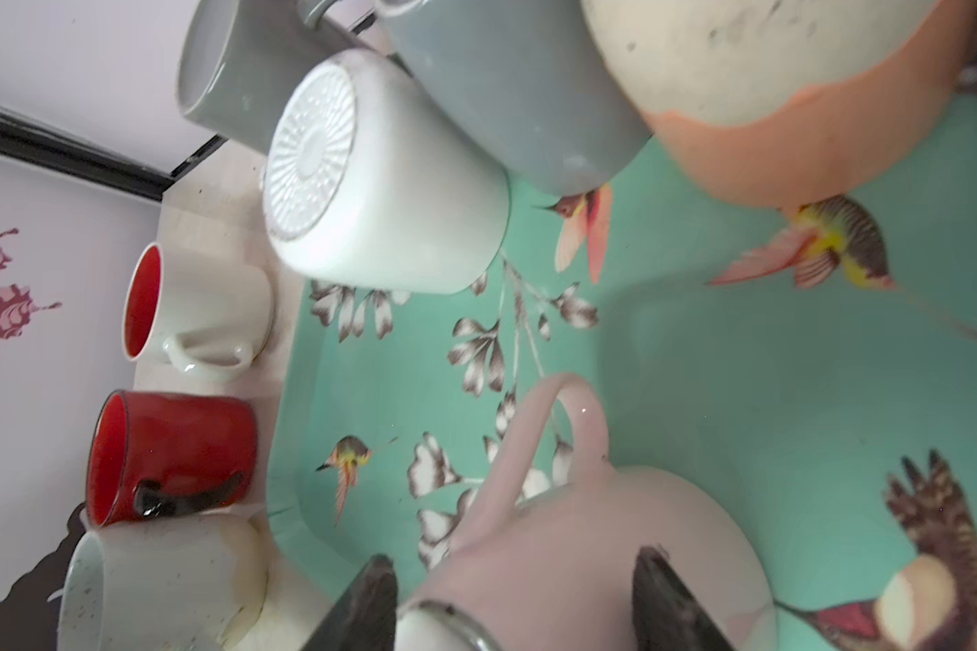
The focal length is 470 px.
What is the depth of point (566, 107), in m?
0.17
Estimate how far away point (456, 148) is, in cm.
20.5
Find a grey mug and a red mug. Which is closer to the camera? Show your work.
Grey mug: at (260, 35), depth ≈ 21.1 cm
Red mug: at (172, 456), depth ≈ 32.2 cm
Depths: 21.1 < 32.2
Closer: grey mug
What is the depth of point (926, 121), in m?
0.13
